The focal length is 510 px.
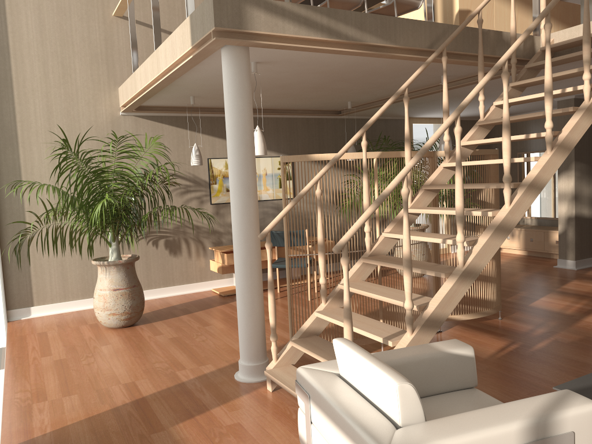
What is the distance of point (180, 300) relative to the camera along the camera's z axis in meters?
6.53

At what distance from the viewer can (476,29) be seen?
450cm

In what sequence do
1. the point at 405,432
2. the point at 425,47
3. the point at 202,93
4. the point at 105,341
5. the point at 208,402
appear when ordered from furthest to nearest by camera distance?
the point at 202,93 > the point at 105,341 > the point at 425,47 > the point at 208,402 > the point at 405,432

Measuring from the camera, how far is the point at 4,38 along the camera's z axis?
5.78 metres

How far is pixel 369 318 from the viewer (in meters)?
3.42

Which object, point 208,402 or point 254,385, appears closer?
point 208,402

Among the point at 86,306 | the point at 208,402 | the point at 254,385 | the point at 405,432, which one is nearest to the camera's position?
the point at 405,432

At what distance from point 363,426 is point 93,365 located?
317 centimetres

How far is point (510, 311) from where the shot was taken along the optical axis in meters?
5.25

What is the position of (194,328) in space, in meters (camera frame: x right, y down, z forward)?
(-1.03, 1.08, 5.23)

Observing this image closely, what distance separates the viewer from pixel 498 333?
4550 mm

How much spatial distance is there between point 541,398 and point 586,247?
624 centimetres

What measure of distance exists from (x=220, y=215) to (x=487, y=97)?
3892 millimetres

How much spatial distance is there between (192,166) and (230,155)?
336 cm

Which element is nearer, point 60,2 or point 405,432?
point 405,432

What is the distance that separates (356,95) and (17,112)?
13.2 feet

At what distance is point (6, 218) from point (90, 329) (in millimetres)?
1732

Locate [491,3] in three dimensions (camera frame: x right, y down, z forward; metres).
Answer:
(2.28, -2.56, 6.00)

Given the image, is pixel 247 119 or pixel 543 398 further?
pixel 247 119

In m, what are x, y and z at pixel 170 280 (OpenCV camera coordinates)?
(-1.67, 0.77, 6.82)

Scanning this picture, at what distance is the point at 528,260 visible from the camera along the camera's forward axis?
8.09 m

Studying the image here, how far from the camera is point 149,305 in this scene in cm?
633

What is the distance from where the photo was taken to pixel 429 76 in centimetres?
548
